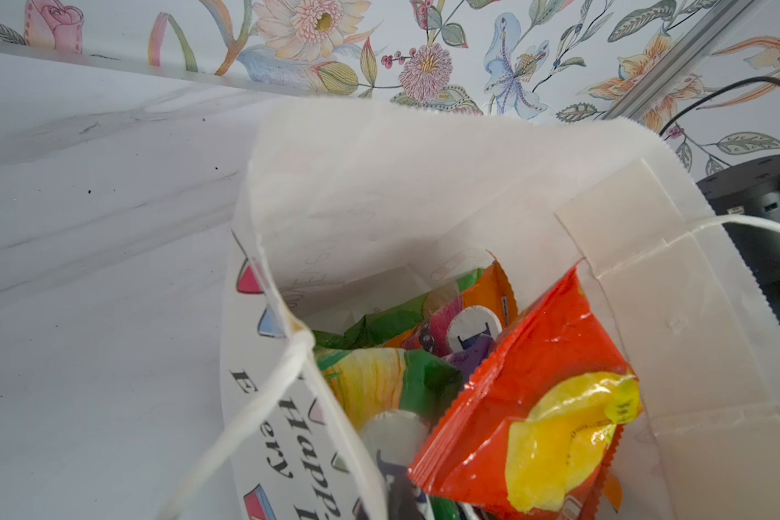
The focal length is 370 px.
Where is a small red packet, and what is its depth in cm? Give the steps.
Pixel: (516, 454)
Opposite edges: (494, 514), (603, 329)
Size in the image = √((603 - 494)² + (514 - 329)²) = 215 px
True size ≈ 7.1 cm
Depth = focal length × true size / size in the image = 370 × 7.1 / 215 = 12.2 cm
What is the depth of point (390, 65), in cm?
54.4
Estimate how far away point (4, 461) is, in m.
0.234
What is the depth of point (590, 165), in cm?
17.1
